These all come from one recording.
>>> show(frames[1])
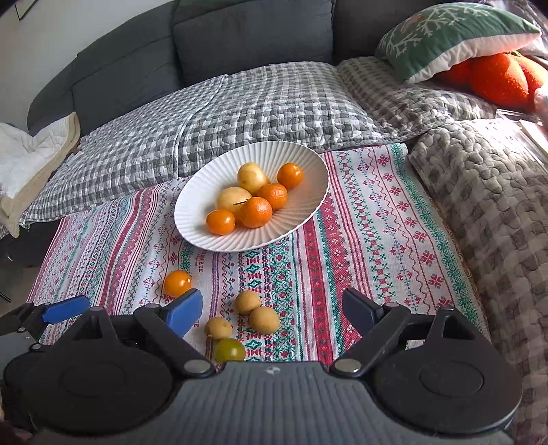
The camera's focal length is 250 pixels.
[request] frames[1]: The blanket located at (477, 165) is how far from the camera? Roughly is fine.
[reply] I'd say 0.23 meters.
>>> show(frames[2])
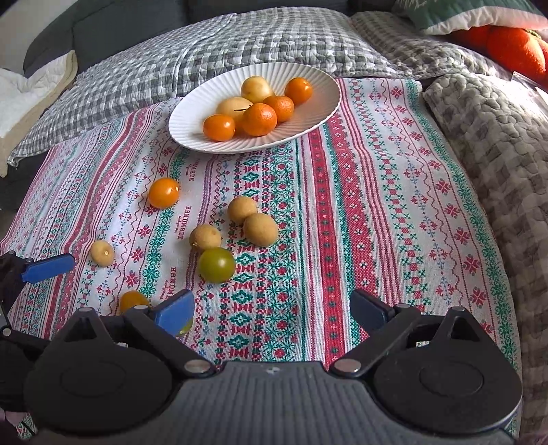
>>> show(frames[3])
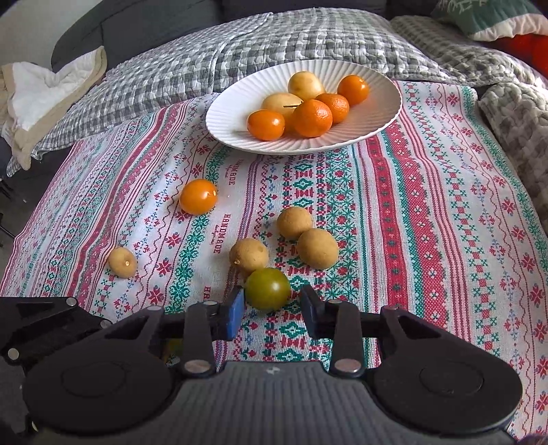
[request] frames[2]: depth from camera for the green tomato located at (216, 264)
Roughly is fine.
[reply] It's about 0.19 meters away.
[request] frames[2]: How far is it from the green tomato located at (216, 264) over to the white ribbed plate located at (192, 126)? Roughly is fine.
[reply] The distance is about 0.19 meters.
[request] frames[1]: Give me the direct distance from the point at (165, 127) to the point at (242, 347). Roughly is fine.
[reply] I get 0.47 meters.
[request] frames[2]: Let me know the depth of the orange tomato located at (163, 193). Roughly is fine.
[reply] Somewhere near 0.24 meters.
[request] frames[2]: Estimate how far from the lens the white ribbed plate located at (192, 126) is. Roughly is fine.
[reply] It's 0.28 meters away.
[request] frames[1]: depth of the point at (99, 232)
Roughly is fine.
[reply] Roughly 0.42 meters from the viewpoint.
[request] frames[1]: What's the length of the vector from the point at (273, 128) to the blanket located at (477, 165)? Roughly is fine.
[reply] Just about 0.31 meters.
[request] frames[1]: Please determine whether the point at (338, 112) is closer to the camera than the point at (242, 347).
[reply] No
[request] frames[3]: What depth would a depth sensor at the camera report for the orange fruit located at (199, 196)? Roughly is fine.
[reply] It's roughly 0.21 meters from the lens.
